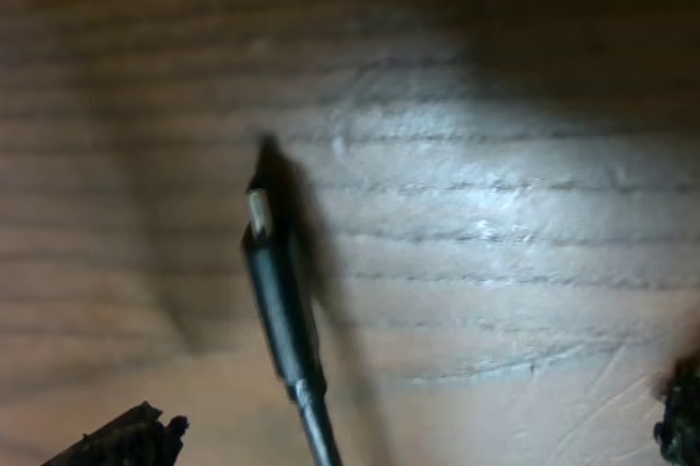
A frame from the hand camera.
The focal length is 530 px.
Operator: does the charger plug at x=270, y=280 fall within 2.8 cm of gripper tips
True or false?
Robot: False.
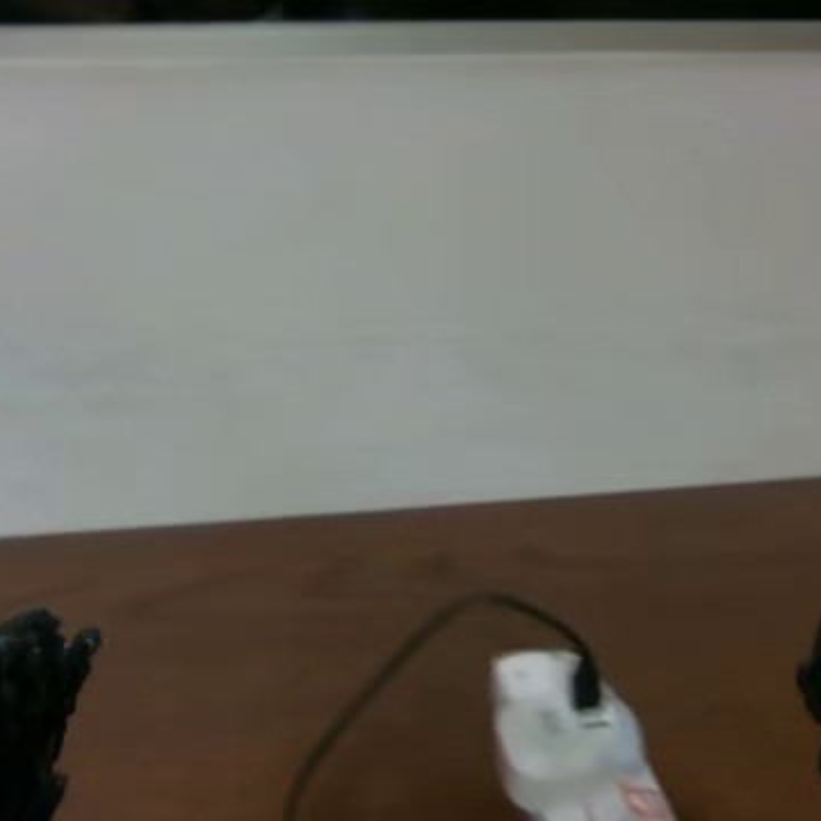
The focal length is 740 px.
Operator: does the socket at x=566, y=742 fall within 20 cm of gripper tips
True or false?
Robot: False.
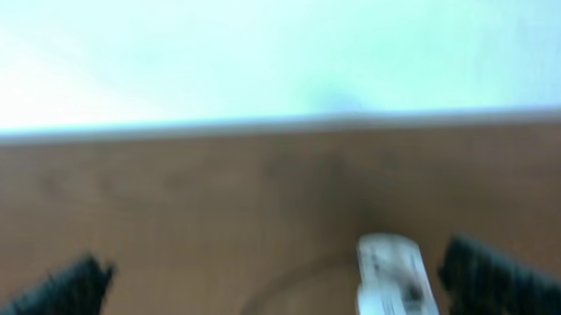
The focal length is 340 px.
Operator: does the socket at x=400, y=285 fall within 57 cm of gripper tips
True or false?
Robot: True.
